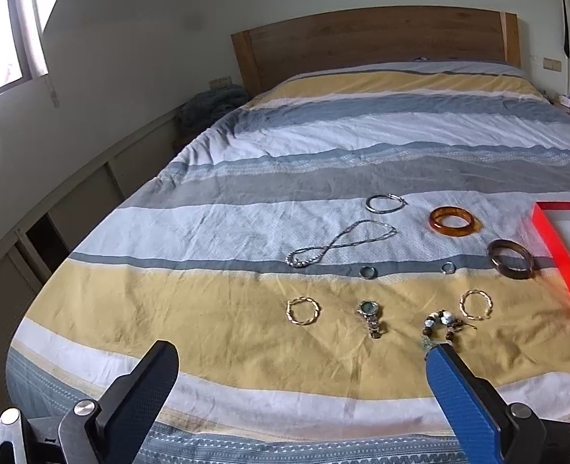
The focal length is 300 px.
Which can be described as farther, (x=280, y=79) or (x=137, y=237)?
(x=280, y=79)

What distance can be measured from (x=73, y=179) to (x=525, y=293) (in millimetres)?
1591

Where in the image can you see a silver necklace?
[339, 245]

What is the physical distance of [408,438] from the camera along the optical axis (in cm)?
19.2

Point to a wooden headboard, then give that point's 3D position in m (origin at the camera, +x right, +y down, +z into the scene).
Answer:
(374, 42), at (0.521, -1.170, 1.547)

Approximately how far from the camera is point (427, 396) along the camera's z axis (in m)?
0.232

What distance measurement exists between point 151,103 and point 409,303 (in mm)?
1857

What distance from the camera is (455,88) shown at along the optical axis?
1.184 metres

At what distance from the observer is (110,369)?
326mm

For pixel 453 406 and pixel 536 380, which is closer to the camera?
pixel 453 406

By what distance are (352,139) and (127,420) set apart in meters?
0.836

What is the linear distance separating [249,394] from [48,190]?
4.275ft

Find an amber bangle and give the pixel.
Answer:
[454,219]

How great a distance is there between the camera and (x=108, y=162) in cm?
137.3

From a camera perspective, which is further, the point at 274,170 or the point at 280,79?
the point at 280,79

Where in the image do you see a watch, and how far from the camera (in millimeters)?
(370, 315), 331 millimeters

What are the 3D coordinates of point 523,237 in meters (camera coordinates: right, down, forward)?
(0.363, 0.001, 0.362)

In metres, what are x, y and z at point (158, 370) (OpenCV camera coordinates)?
(-0.043, 0.045, 0.089)

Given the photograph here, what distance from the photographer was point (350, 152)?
2.431ft

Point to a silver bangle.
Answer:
(386, 202)

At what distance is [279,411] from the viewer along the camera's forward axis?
0.835ft

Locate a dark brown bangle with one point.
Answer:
[510,258]

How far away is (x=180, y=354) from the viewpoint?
0.342 metres
